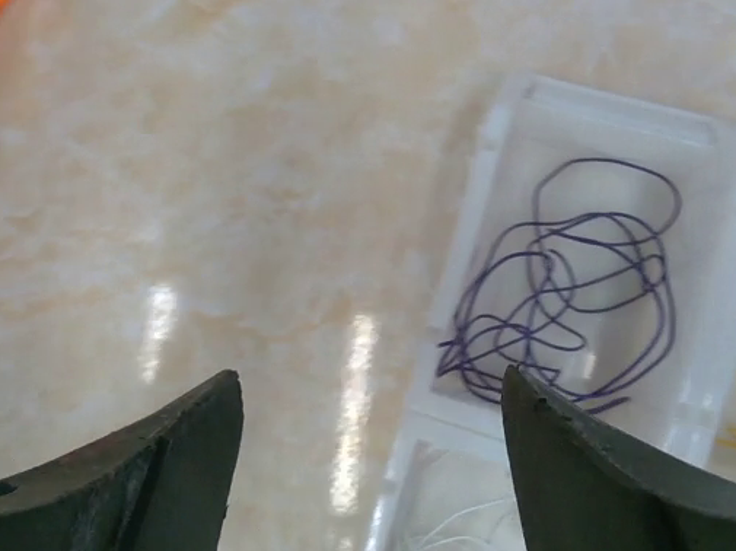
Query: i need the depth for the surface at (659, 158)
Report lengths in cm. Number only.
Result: 29.3
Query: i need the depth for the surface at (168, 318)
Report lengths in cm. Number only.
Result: 35.7
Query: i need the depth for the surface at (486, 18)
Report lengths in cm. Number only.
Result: 33.8
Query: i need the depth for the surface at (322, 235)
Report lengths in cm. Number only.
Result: 34.5
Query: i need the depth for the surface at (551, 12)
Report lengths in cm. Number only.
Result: 33.3
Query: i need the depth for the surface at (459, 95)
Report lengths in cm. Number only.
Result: 33.8
